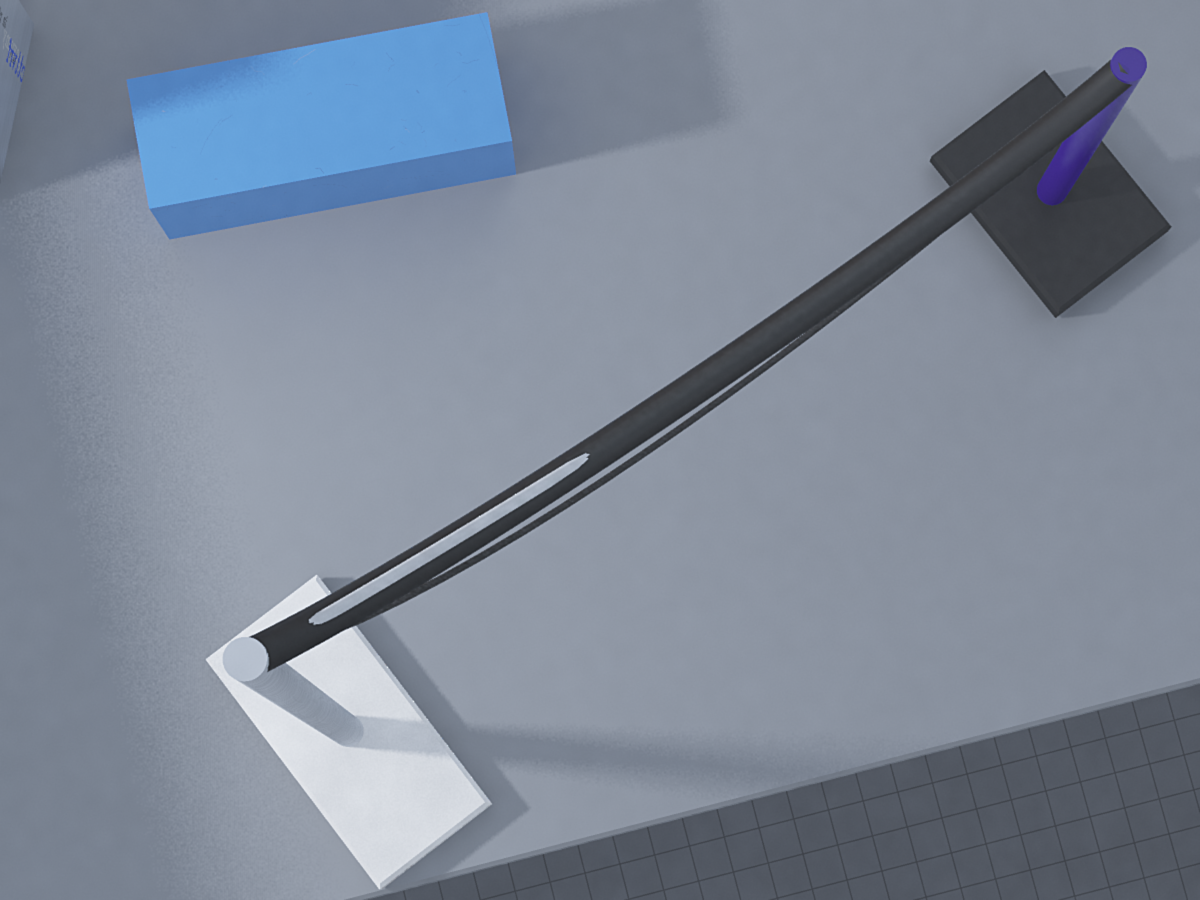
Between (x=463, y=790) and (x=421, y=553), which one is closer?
(x=421, y=553)

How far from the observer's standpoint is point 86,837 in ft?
4.943

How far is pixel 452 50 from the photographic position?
1.485 m

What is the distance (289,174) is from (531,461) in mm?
172

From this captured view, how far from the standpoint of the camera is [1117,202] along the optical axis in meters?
1.529

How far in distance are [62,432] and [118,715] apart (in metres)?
0.132

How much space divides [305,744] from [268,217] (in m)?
0.242

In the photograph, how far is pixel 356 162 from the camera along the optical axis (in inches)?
58.21

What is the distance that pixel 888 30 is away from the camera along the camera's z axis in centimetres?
155.6

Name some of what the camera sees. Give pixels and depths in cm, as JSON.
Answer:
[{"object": "block", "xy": [322, 126], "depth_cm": 148.1}]

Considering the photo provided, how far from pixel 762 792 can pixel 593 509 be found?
0.488 feet

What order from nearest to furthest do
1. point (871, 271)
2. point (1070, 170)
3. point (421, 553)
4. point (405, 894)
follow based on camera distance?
1. point (421, 553)
2. point (871, 271)
3. point (1070, 170)
4. point (405, 894)

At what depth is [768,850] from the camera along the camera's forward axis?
2.333 m

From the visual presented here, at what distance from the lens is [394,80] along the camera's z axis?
1484 mm

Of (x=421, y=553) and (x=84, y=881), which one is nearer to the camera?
(x=421, y=553)

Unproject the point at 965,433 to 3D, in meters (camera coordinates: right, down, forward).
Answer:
(0.166, -0.008, 1.530)

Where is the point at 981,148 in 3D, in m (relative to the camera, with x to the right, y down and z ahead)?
(0.174, -0.137, 1.533)

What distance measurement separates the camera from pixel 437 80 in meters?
1.483
